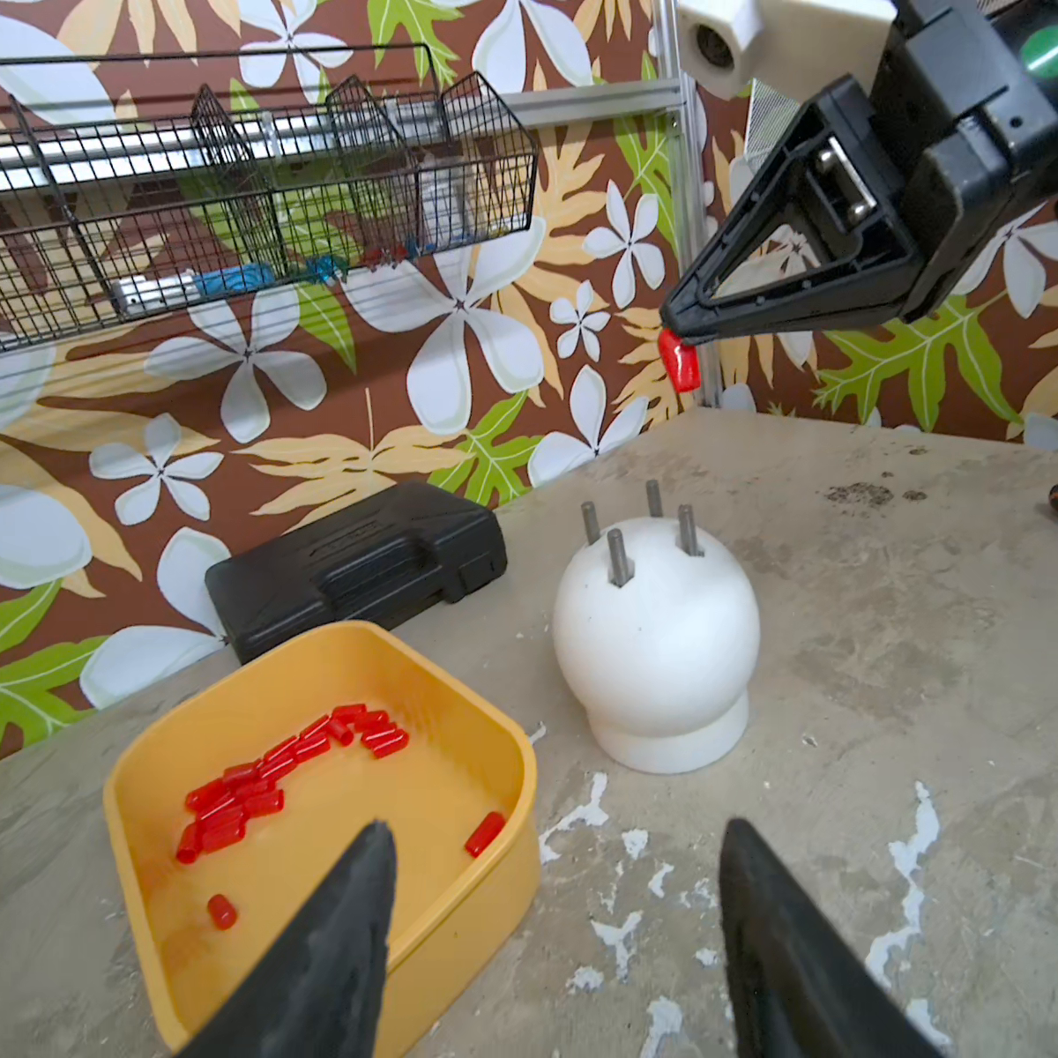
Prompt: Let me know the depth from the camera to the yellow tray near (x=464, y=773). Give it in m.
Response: approx. 0.348 metres

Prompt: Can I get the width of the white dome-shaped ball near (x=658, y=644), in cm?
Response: approx. 10.8 centimetres

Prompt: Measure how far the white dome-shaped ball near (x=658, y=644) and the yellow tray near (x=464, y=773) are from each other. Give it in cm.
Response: approx. 14.5 centimetres

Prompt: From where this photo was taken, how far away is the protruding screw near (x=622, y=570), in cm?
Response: approx. 30.1 centimetres

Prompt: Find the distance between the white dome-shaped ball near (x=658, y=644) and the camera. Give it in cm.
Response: approx. 29.0 centimetres

